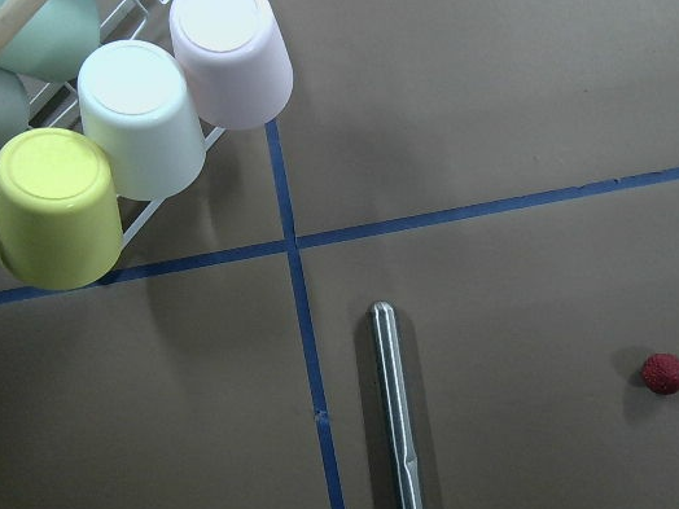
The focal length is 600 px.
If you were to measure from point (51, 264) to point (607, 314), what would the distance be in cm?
39.2

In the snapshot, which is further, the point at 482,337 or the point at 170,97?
the point at 482,337

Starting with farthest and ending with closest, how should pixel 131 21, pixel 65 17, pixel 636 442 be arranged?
pixel 131 21, pixel 636 442, pixel 65 17

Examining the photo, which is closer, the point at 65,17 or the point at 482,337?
the point at 65,17

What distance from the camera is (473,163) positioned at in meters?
0.478

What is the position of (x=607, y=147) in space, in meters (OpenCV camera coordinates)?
(0.215, -0.087, 0.476)

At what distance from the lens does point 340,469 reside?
0.453m

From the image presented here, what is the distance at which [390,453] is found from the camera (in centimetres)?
43.9

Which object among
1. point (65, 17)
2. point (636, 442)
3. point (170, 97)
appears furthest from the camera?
point (636, 442)

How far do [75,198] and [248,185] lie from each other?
0.168m

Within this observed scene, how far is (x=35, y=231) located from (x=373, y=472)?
284 millimetres

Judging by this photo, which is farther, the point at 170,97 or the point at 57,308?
the point at 57,308

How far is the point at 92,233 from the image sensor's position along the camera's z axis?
35.6cm

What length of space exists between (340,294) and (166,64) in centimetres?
21.2

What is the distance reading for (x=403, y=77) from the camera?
1.603 ft

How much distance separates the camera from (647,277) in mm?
462

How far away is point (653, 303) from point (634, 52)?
0.207 m

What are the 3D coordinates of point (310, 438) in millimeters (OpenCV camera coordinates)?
(-22, 139, 456)

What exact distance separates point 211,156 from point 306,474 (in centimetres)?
25.7

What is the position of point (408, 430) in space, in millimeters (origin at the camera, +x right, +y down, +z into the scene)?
(50, 128, 437)

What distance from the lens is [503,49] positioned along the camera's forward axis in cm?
48.9

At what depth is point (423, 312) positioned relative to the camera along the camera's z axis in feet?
1.525

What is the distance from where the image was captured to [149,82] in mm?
335
